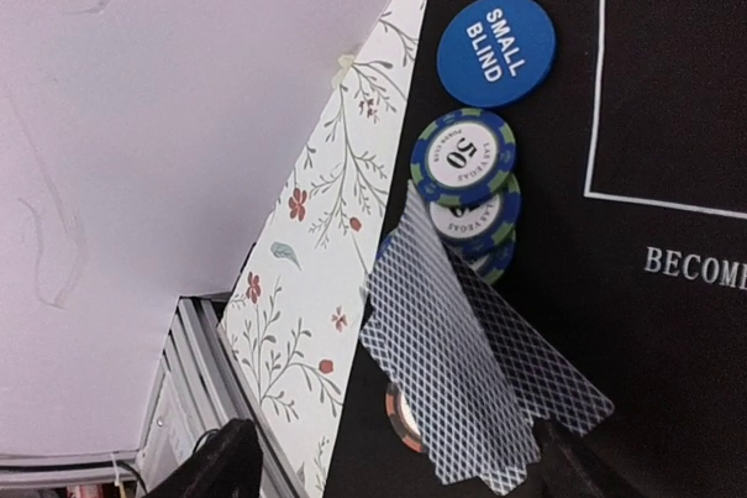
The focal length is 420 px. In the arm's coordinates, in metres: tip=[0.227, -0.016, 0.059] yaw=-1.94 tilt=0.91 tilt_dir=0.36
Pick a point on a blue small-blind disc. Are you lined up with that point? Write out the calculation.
Blue small-blind disc: at (498, 46)
Where the gripper would land, going straight down: (495, 401)
Offset right in the picture ≈ 0.012 m
Offset up in the picture ≈ 0.127 m
Picture right, in the arm's axes = (cos(yaw), sin(yaw)) = (cos(-1.94), sin(-1.94)) = (-0.361, -0.933)
Picture up, in the arm's axes = (-sin(yaw), cos(yaw)) = (0.933, -0.361)
Move = offset right * picture right + offset up * picture up = 0.012 * (-0.361, -0.933) + 0.127 * (0.933, -0.361) = (0.114, -0.057) m
Target = tip + move = (0.227, -0.016) + (0.114, -0.057) = (0.341, -0.073) m
Distance to move = sqrt(0.114^2 + (-0.057)^2) = 0.127 m
Lined up (within 0.02 m)? 0.127 >= 0.02, so no
